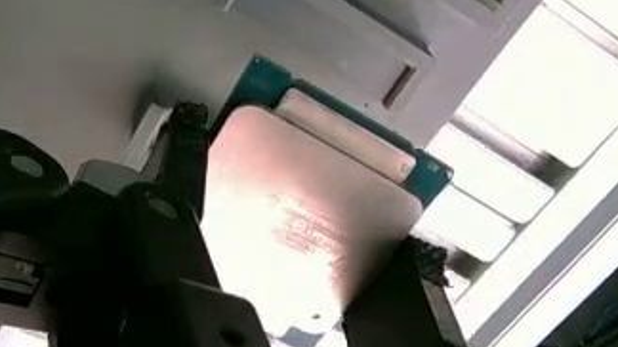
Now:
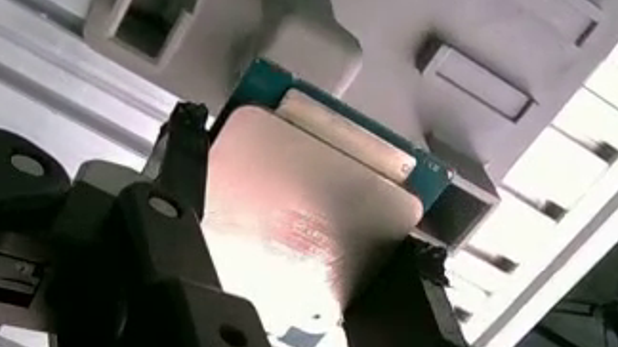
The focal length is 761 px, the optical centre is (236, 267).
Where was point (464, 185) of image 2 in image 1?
hidden
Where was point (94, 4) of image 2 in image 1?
out of view
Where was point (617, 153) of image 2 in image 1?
[484, 263]
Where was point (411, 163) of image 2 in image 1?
moved
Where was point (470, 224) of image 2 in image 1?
out of view
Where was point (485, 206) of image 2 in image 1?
out of view
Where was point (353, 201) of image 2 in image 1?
moved
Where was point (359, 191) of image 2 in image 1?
moved
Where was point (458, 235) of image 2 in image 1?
out of view
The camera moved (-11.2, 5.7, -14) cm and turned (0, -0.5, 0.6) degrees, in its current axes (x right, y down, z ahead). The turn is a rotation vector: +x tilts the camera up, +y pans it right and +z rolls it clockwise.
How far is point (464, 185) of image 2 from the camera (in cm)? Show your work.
Same point in image 1: hidden, so can't triangulate
Depth by eye ≈ 34.9 cm
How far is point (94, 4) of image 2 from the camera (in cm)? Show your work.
Same point in image 1: out of view, so can't triangulate
Depth by eye ≈ 35.1 cm
